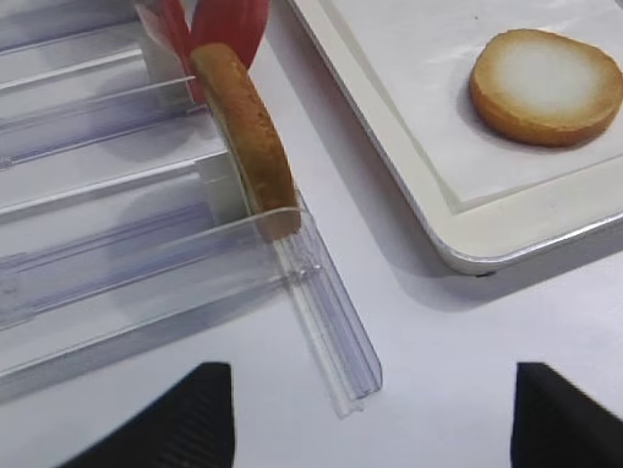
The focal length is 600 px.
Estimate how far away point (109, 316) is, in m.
0.31
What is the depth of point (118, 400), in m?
0.28
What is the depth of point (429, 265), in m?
0.33
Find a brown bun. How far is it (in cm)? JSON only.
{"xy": [546, 88], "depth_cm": 38.5}
